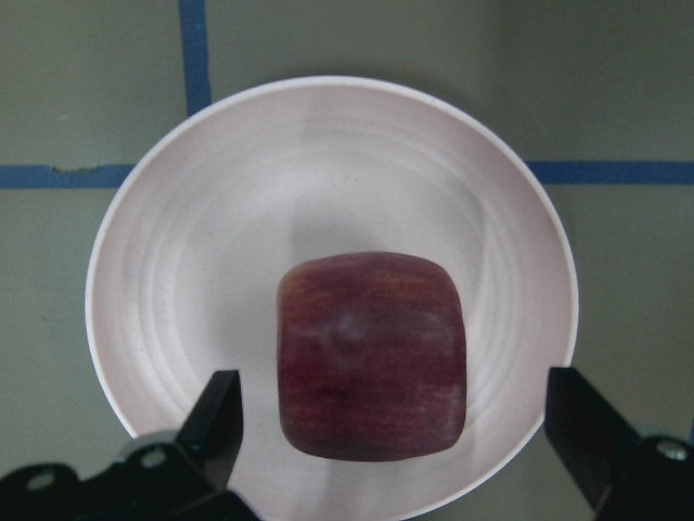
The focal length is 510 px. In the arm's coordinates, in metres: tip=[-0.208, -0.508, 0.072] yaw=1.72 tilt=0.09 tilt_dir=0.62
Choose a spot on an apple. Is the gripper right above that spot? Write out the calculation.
Apple: pixel (372, 357)
Going straight down, the gripper lands at: (392, 382)
Offset right in the picture: about -0.007 m
Offset up in the picture: about 0.010 m
Picture right, in the arm's axes = (cos(yaw), sin(yaw)) = (cos(1.72), sin(1.72)) = (-0.149, 0.989)
Picture up, in the arm's axes = (-sin(yaw), cos(yaw)) = (-0.989, -0.149)
Move = offset right * picture right + offset up * picture up = -0.007 * (-0.149, 0.989) + 0.010 * (-0.989, -0.149) = (-0.009, -0.008) m
New position = tip + move = (-0.208, -0.508) + (-0.009, -0.008) = (-0.217, -0.516) m
Length of the move = sqrt((-0.009)^2 + (-0.008)^2) = 0.012 m
Lined up (within 0.02 m)? 0.012 < 0.02, so yes
